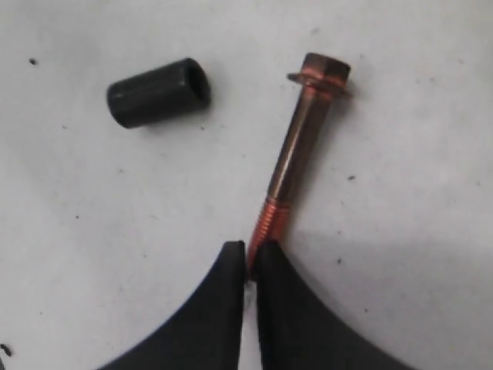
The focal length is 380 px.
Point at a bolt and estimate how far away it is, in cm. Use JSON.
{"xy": [324, 75], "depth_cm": 10.3}
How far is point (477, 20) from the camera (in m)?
0.11
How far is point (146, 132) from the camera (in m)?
0.15
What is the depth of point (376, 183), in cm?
11.7
